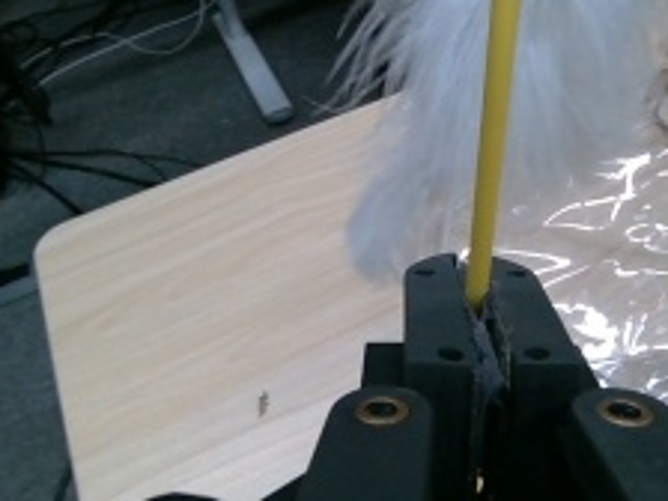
The point at column 338, row 55 — depth?
A) 104.0 in B) 67.7 in
=> B) 67.7 in
Distance to the point at column 353, row 114 exceeds distance to the point at column 648, row 240 by how much?
A) 2.6 in B) 5.3 in C) 10.8 in
=> B) 5.3 in
What margin of depth does the point at column 156, row 19 have over the point at column 302, row 195?
A) 126.7 in B) 276.1 in C) 58.1 in
=> C) 58.1 in
distance from camera to the point at column 213, row 49?
A) 71.6 in B) 111.6 in
=> A) 71.6 in
Next, the distance between the point at column 156, row 19 and the point at column 332, row 144.
A) 34.9 in B) 119.6 in C) 221.5 in D) 64.6 in
=> D) 64.6 in
